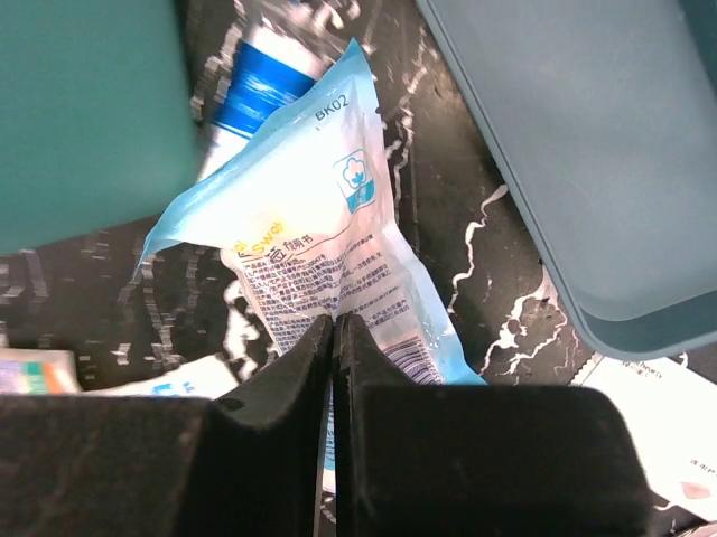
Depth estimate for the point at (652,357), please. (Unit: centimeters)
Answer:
about 16 cm
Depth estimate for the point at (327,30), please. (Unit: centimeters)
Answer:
about 19 cm
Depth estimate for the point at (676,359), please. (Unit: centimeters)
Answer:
about 19 cm
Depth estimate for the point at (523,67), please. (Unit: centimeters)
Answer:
about 17 cm
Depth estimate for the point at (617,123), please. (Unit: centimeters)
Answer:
about 17 cm
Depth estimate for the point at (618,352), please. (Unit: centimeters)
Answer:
about 17 cm
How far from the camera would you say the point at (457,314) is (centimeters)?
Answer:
about 21 cm
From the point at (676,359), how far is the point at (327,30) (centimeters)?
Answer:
about 21 cm
